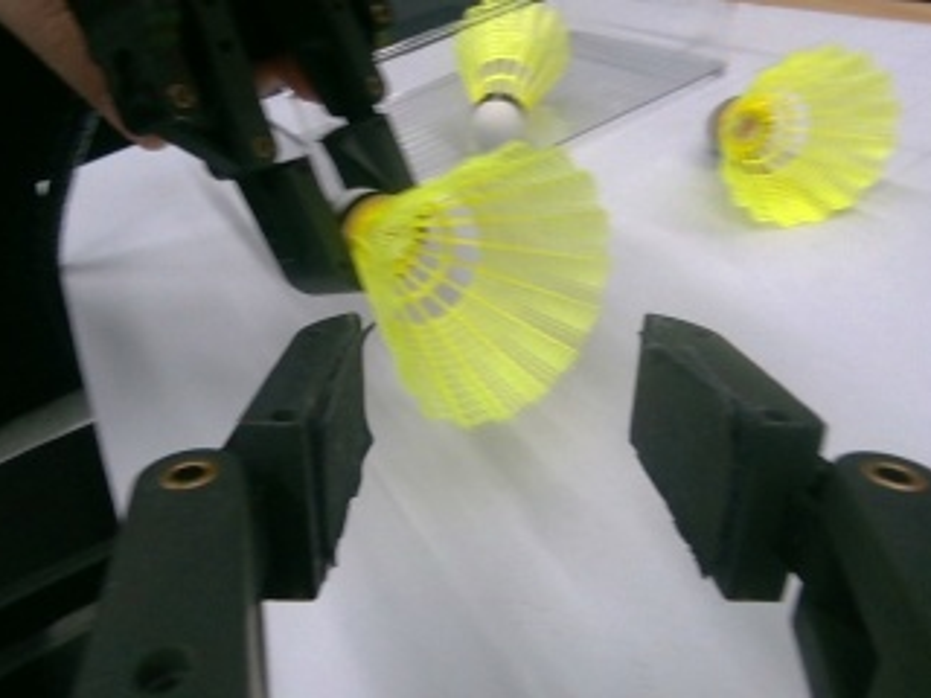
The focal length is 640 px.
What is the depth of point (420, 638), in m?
0.150
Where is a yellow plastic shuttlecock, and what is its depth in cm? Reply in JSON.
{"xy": [807, 123], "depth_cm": 25.1}
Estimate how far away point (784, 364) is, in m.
0.195
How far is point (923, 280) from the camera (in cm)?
21.3
